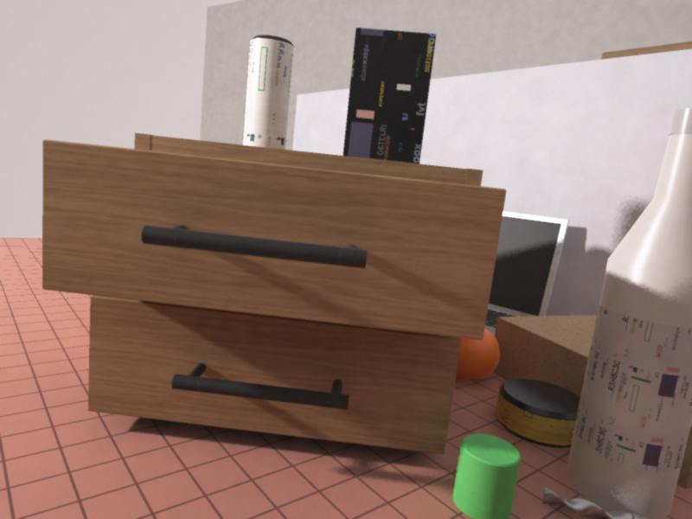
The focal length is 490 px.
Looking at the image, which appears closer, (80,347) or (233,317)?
(233,317)

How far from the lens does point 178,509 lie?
1.056 feet

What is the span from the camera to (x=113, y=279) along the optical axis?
1.053ft

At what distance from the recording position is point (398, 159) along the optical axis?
1.656ft

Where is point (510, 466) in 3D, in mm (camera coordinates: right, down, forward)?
(114, 143, 335)

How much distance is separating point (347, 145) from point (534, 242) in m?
0.53

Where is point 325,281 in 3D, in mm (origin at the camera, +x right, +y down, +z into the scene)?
(-13, 14, 315)

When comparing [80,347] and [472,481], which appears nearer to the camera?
[472,481]

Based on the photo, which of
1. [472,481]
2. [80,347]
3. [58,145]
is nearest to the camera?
[58,145]

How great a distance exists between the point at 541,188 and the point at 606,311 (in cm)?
62.8

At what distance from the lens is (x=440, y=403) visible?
0.39 m

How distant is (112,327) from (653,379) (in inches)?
16.13

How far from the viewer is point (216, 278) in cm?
31.8

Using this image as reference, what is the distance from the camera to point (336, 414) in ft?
1.28

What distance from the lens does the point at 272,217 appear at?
310 mm

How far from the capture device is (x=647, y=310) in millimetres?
346

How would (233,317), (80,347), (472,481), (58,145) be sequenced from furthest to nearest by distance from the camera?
(80,347) > (233,317) > (472,481) > (58,145)

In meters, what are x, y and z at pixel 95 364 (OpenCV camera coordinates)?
(-0.203, 0.085, 0.393)

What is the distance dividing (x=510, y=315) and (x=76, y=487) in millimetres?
742

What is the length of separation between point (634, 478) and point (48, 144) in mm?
469

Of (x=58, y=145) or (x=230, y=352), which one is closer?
(x=58, y=145)

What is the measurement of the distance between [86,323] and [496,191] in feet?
1.89

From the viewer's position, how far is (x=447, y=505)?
0.36m
